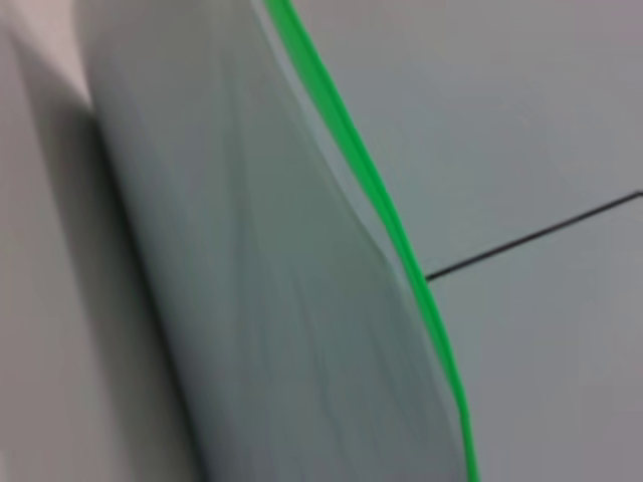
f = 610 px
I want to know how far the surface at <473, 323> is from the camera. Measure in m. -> 0.392 metres
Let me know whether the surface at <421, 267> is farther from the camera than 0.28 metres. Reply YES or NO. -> YES
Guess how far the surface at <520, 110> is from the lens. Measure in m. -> 0.413 metres
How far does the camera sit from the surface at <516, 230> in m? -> 0.398 metres
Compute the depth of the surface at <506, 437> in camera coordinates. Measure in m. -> 0.380 metres
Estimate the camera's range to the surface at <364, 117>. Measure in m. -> 0.427 metres
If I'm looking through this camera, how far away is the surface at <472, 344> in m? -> 0.390 metres
